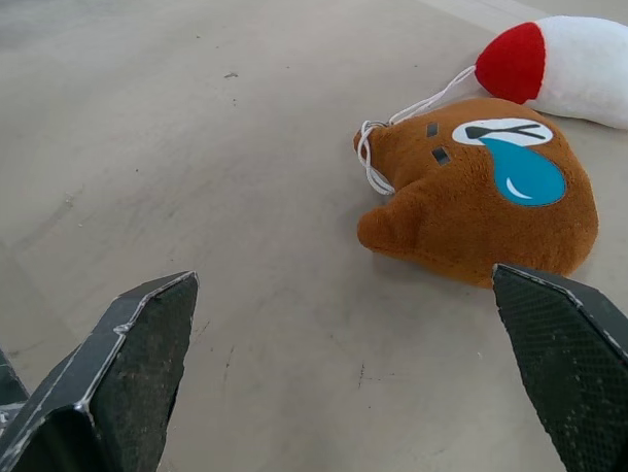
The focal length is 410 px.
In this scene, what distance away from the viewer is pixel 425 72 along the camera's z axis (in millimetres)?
260

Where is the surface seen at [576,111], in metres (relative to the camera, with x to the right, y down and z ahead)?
(0.148, -0.070, 0.229)

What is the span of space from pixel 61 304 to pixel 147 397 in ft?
0.407

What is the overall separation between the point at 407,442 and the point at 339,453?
0.077 ft

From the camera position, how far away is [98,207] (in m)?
0.198

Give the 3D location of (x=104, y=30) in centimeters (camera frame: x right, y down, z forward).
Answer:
(-15.2, -14.9, 28.8)

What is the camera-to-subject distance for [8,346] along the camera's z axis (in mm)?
158

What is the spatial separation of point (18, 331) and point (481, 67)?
10.80 inches

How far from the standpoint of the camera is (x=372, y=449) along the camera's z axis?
0.451ft

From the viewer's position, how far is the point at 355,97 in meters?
0.246

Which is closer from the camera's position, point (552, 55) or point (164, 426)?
point (164, 426)

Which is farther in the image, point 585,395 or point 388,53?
point 388,53

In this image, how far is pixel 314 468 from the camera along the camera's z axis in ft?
0.440

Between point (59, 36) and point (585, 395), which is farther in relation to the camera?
point (59, 36)

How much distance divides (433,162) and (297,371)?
97mm

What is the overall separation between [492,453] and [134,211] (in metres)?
0.181

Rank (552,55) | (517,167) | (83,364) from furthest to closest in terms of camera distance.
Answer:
(552,55)
(517,167)
(83,364)

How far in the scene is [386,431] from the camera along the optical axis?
0.141 metres

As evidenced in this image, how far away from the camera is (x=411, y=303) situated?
0.550 feet

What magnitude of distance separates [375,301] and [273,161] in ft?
0.309

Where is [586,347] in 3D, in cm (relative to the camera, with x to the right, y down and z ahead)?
(4.6, 1.9, 6.9)

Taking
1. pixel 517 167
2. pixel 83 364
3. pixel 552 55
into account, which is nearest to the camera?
pixel 83 364

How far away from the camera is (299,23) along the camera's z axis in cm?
29.6
